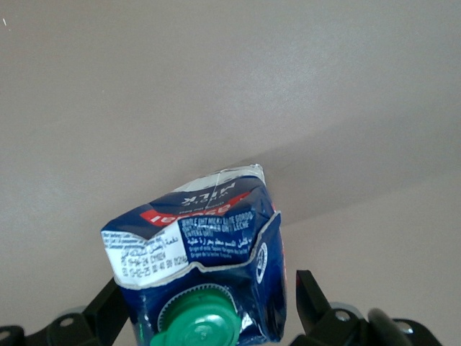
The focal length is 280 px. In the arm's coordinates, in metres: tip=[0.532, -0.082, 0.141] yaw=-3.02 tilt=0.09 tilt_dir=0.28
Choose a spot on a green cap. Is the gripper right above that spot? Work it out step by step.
Green cap: at (202, 318)
Where the gripper would land: (213, 275)
Offset right in the picture ≈ 0.004 m
Offset up in the picture ≈ 0.011 m, ignoring height (the point only appears below the landing spot because of the viewpoint)
Picture right, in the arm's axes = (cos(yaw), sin(yaw)) = (cos(-3.02), sin(-3.02)) = (-0.993, -0.121)
Picture up, in the arm's axes = (-sin(yaw), cos(yaw)) = (0.121, -0.993)
Move = offset right × picture right + offset up × picture up = 0.004 × (-0.993, -0.121) + 0.011 × (0.121, -0.993) = (-0.003, -0.011) m
Target = tip + move = (0.532, -0.082) + (-0.003, -0.011) = (0.529, -0.093) m
Distance to move = √((-0.003)² + (-0.011)²) = 0.011 m
Lined up (within 0.02 m)? 0.011 < 0.02, so yes
